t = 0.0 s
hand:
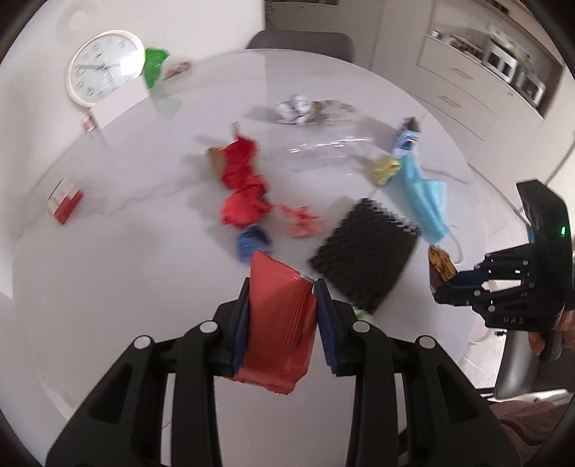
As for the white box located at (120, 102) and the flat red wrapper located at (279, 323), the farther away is the white box.
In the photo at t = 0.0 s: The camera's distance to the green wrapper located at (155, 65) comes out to 47.2 centimeters.
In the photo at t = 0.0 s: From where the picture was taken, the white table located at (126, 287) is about 23.2 centimeters away.
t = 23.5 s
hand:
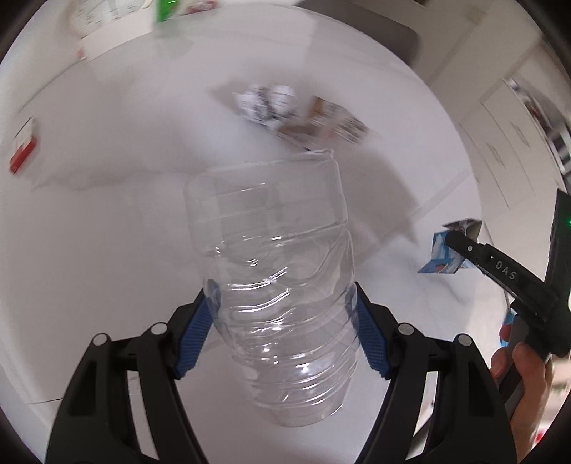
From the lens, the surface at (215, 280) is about 12.3 centimeters away.
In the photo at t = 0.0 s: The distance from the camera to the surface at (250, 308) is 9.5 centimeters.
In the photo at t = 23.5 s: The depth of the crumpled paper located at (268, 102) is 21.9 centimeters.
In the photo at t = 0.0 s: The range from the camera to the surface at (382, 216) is 26.6 centimeters.
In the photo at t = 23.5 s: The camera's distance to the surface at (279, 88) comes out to 20.9 centimeters.
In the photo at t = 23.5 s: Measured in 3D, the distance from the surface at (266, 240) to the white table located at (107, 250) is 18.1 centimeters.
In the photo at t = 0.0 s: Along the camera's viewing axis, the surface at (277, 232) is 27.3 centimeters out.
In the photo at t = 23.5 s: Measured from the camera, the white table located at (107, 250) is 17.8 centimeters away.
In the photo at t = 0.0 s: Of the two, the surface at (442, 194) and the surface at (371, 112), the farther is the surface at (371, 112).
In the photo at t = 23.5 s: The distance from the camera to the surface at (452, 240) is 16.9 centimeters.
